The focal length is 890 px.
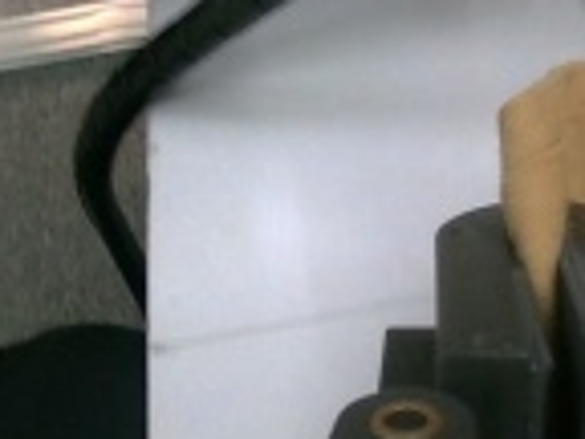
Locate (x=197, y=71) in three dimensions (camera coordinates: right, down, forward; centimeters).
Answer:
(-2.2, -3.5, 21.8)

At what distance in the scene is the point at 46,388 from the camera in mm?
284

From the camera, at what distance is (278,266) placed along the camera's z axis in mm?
183

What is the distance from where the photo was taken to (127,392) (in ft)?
0.924

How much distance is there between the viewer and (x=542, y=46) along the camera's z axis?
0.205 m

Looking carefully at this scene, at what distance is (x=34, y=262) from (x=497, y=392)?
96.7 cm

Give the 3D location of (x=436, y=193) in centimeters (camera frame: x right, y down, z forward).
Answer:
(3.1, -0.6, 18.7)

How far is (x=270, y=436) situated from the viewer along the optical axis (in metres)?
0.162

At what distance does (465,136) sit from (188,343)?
0.074 meters

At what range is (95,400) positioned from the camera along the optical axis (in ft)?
0.912

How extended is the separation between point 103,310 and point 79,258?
0.074 m

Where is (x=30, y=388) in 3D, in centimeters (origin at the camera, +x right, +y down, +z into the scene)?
(-7.8, 5.1, 28.5)

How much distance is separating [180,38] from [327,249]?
0.193 feet

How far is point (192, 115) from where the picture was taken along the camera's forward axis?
0.689 ft

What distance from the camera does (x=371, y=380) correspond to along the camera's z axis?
0.538ft

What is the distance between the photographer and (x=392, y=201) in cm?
18.8

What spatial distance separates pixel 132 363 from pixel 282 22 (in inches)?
5.07

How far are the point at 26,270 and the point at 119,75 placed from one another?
81.7cm
